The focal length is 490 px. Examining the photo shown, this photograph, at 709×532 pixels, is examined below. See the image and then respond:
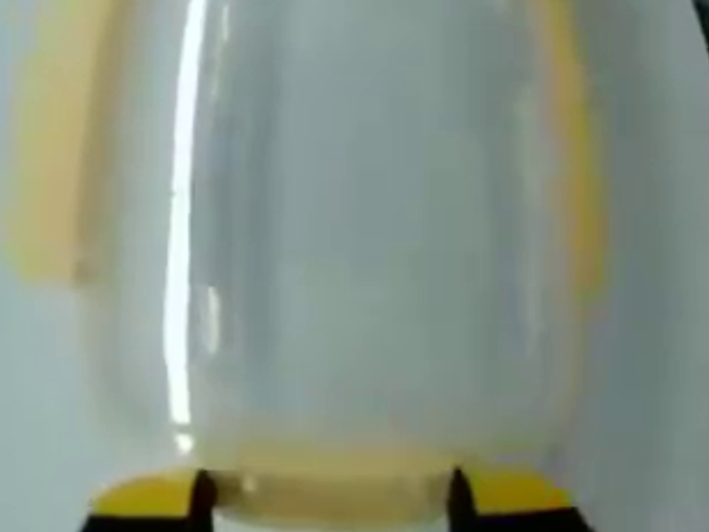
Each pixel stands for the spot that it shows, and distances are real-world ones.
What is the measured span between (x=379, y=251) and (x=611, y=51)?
158 millimetres

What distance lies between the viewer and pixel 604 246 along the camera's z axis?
0.20 metres

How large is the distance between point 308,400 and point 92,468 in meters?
0.11

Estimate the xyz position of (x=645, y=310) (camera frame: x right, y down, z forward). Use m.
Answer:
(0.137, 0.022, 0.196)

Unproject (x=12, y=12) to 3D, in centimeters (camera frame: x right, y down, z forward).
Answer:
(-19.5, -14.6, 19.8)

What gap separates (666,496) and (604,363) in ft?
0.30

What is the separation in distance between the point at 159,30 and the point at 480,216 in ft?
0.56

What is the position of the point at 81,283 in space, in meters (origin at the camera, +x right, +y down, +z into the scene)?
(-0.122, 0.009, 0.192)

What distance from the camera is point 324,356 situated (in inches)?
7.59

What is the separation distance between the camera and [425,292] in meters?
0.20

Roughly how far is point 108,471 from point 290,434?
0.293 ft

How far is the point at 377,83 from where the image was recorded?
0.20m

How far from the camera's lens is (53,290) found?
19.2 centimetres

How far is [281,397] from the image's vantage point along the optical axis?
19.2cm

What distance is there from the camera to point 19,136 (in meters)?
0.20

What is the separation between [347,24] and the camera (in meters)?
0.20

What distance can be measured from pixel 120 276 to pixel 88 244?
22mm

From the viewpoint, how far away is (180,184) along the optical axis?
0.20 m
